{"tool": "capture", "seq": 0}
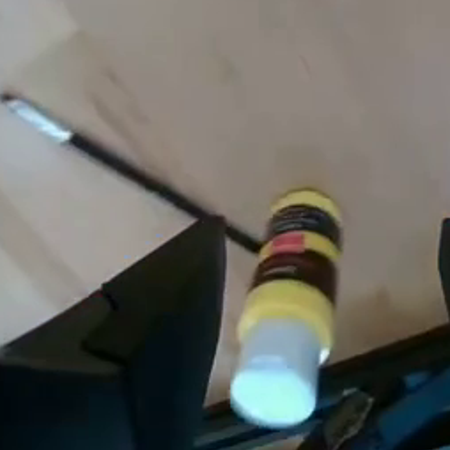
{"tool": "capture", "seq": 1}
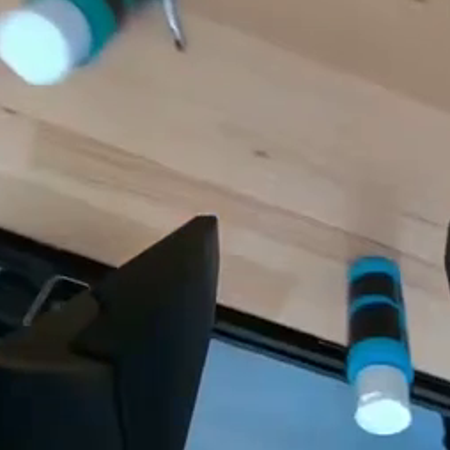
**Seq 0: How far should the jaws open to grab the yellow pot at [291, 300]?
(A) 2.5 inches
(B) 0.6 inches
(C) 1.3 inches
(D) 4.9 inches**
(C) 1.3 inches

